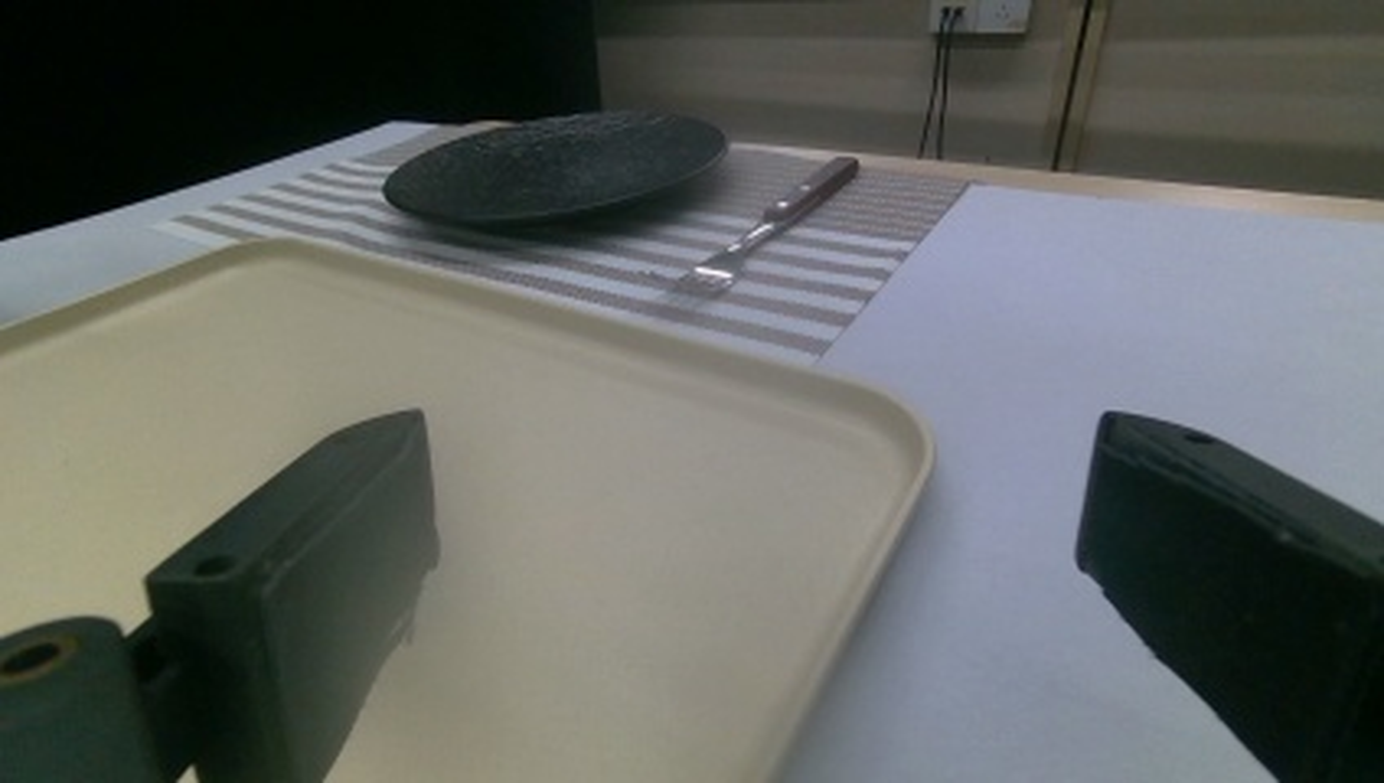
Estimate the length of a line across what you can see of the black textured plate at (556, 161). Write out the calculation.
Physical size ≈ 20.1 cm
Edges: (387, 197), (725, 140)
Apparent size = √((725 - 387)² + (197 - 140)²) = 343 px
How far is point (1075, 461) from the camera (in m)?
0.20
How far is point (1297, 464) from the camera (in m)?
0.20
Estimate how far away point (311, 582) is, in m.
0.06
